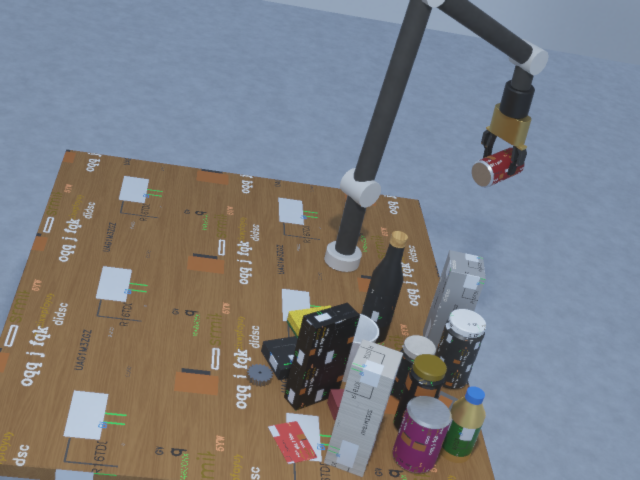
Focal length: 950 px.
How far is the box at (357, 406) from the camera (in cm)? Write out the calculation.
Actual span ≈ 6.7 cm
Edge pixels: (341, 401), (383, 414)
Span in the image = √((383 - 341)² + (414 - 401)²) = 44 px
Distance = focal length · actual span / span in the image = 950 · 6.7 / 44 = 144.7 cm
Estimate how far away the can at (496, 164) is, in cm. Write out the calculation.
Actual span ≈ 6.0 cm
Edge pixels: (492, 155), (502, 179)
Span in the image = √((502 - 492)² + (179 - 155)²) = 26 px
Distance = focal length · actual span / span in the image = 950 · 6.0 / 26 = 219.2 cm
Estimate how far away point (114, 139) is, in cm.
408.3
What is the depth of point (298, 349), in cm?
158.3
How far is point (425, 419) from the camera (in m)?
1.510
